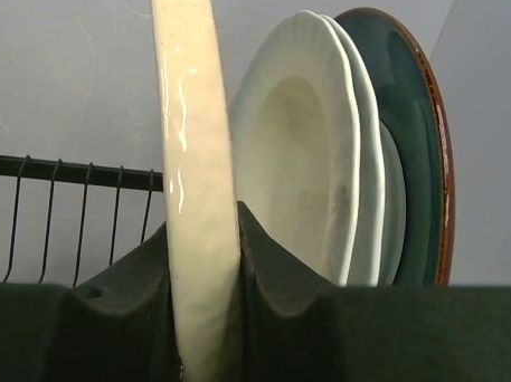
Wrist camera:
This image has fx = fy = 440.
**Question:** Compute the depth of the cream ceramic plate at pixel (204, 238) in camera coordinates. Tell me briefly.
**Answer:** The cream ceramic plate at pixel (204, 238) is at a depth of 9 centimeters.

